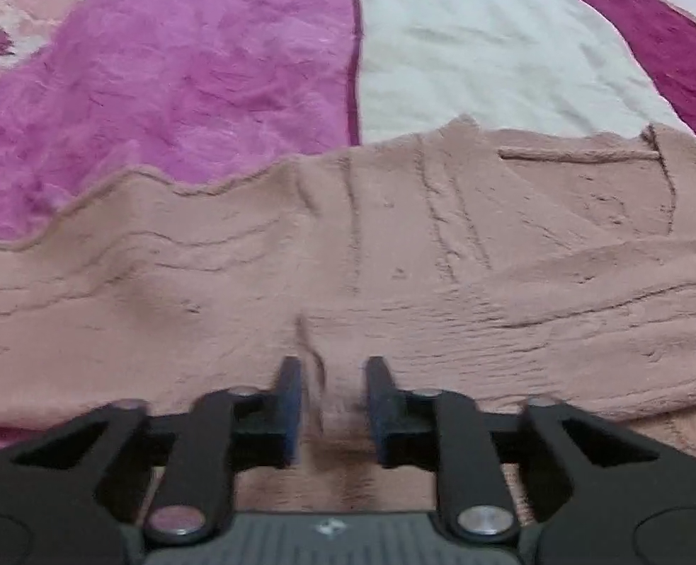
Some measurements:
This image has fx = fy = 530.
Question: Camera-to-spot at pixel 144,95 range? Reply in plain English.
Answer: The depth is 366 mm.

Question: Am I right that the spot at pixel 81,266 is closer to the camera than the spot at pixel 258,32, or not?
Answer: Yes

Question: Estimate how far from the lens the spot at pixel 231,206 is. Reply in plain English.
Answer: Close to 295 mm.

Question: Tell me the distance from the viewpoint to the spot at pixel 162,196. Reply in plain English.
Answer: It's roughly 271 mm from the lens.

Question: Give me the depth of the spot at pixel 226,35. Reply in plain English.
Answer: 486 mm or so.

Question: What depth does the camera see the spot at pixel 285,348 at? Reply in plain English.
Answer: Maybe 213 mm.

